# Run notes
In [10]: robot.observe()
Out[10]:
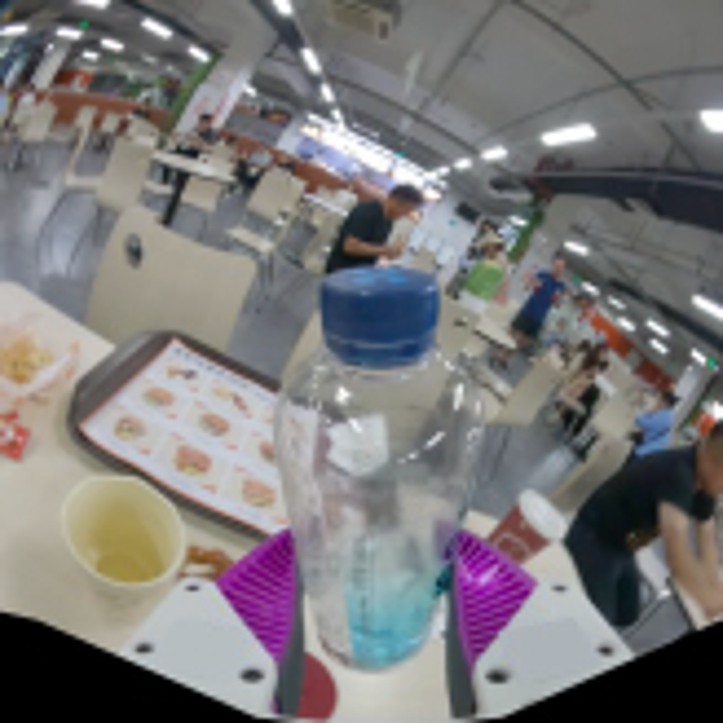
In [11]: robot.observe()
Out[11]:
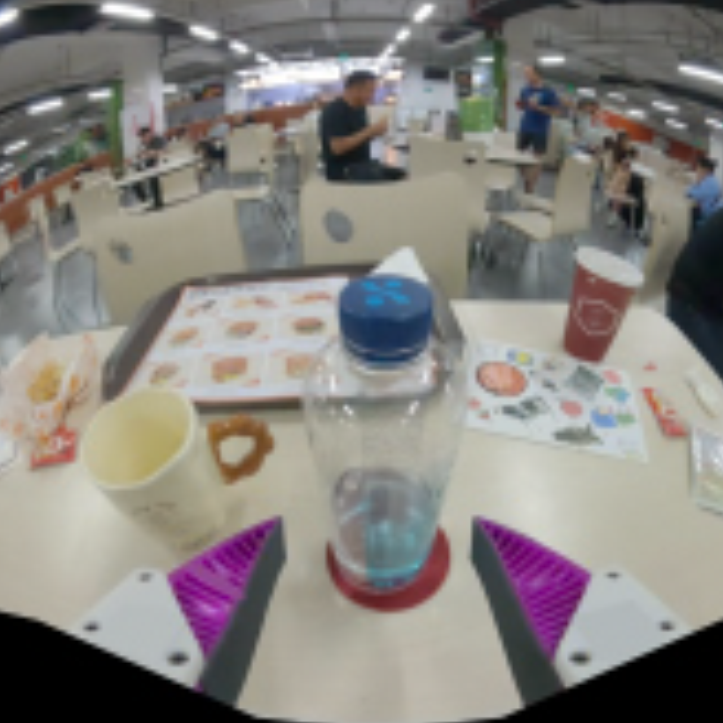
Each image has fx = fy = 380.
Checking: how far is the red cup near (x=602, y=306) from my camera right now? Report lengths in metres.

0.4 meters

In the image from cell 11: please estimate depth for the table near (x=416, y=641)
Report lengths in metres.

0.2 meters

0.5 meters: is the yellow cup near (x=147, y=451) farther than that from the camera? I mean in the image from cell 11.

no

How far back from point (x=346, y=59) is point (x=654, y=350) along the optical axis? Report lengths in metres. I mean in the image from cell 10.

1.9 meters

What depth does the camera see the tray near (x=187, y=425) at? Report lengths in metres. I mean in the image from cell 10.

0.4 meters

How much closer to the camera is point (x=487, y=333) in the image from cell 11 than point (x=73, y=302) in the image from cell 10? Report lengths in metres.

1.2 meters

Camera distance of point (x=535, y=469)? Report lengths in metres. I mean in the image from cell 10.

3.0 meters

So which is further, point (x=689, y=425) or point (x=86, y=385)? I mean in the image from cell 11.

point (x=86, y=385)

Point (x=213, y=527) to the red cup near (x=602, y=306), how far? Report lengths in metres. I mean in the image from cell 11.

0.4 meters

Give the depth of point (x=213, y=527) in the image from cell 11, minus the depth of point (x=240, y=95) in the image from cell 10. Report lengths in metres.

-4.9 meters

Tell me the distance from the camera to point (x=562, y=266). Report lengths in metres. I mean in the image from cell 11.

2.5 meters

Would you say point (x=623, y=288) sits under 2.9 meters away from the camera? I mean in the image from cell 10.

no

